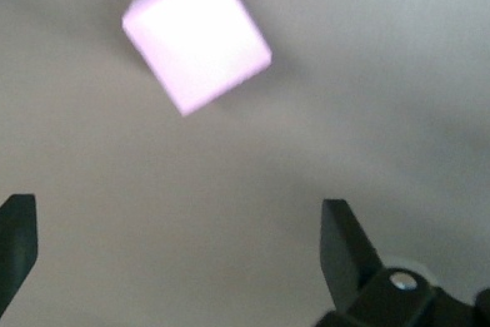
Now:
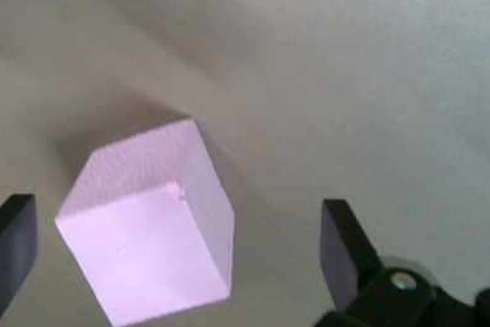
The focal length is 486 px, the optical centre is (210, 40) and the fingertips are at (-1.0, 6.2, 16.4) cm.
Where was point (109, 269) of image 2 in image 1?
[170, 58]
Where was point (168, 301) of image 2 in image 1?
[224, 75]
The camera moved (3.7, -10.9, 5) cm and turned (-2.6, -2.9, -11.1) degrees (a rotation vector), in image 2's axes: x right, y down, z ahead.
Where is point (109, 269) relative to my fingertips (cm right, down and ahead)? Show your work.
Match in image 1: (170, 58)
Lens distortion: small
With the camera's turn undone = (170, 58) rotated by (2.6, 2.9, 11.1) degrees = (194, 30)
Parallax in y = 30 − 269 = -239 px
Pixels from centre = 30 − 40 = -10 px
Depth = (focal length × move down − pixels from centre × move ahead) / parallax = (486 × (-10.9) − (-10) × 5) / (-239) = (-5297.4 − (-50)) / (-239) = -5247.4 / (-239) = 22.0 cm
Right of the camera = (x − centre x) × depth / focal length = (109 − 210) × 22.0 / 486 = -4.6 cm
Down from the camera = (y − centre y) × depth / focal length = (269 − 40) × 22.0 / 486 = 10.4 cm
From the fingertips = (right, down, depth) − fingertips = (-4.6, 10.4, 22.0) − (-1.0, 6.2, 16.4) = (-3.6, 4.2, 5.6) cm
Between the fingers? no
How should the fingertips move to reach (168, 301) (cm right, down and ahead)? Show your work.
Match in image 1: (224, 75)
Lens distortion: small
With the camera's turn undone = (224, 75) rotated by (2.6, 2.9, 11.1) degrees = (244, 57)
Parallax in y = 57 − 301 = -244 px
Pixels from centre = 57 − 40 = 17 px
Depth = (focal length × move down − pixels from centre × move ahead) / parallax = (486 × (-10.9) − 17 × 5) / (-244) = (-5297.4 − 85) / (-244) = -5382.4 / (-244) = 22.1 cm
Right of the camera = (x − centre x) × depth / focal length = (168 − 210) × 22.1 / 486 = -1.9 cm
Down from the camera = (y − centre y) × depth / focal length = (301 − 40) × 22.1 / 486 = 11.9 cm
From the fingertips = (right, down, depth) − fingertips = (-1.9, 11.9, 22.1) − (-1.0, 6.2, 16.4) = (-0.9, 5.7, 5.7) cm
Between the fingers? no
